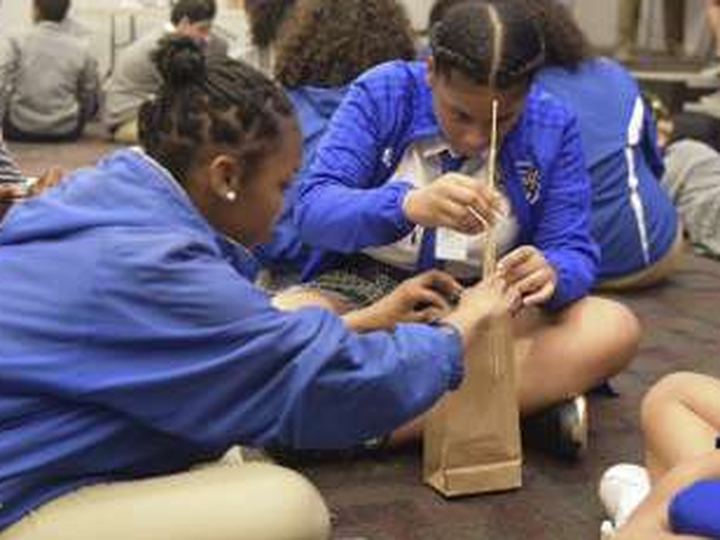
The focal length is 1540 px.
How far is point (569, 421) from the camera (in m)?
2.412
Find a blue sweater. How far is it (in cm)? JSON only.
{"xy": [97, 370], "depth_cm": 176.1}
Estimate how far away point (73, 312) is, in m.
1.754
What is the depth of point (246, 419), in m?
1.797
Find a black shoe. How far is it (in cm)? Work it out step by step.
Position in the image: (559, 428)
Edges: (522, 435), (585, 421)
Size in the image = sqrt((585 - 522)^2 + (435 - 421)^2) = 65 px
True size: about 10.2 cm
Distance = focal length * true size / size in the image = 1540 * 10.2 / 65 = 241.7 cm
